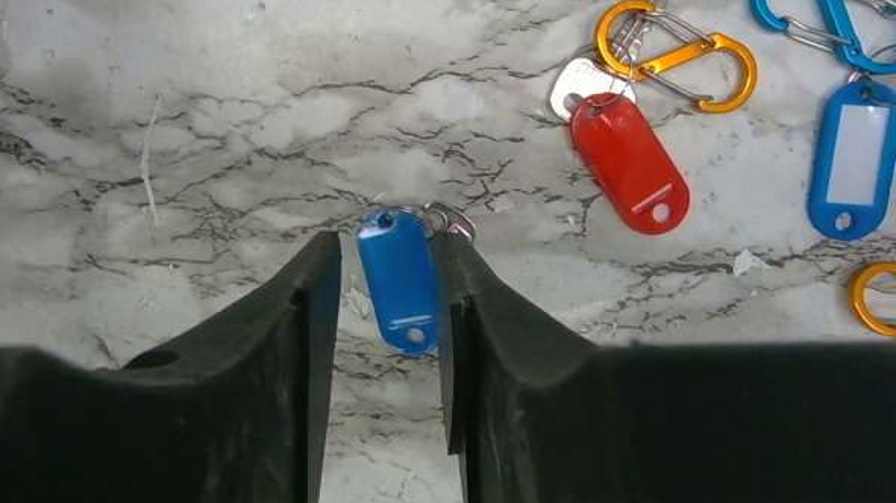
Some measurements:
If the gripper pushed the blue key tag located at (857, 132) sideways away from itself, which way would the blue key tag located at (857, 132) slide, left or right, from the camera's view? Answer: right
Which side should I shove the blue key tag located at (857, 132) from, right or left, so it slides out of the frame across the more distant side edge? Answer: right
Which way, right or left, should a helper shove the red tag located at (625, 155), as seen by the camera, so the gap between it and the gripper shrinks? Answer: left
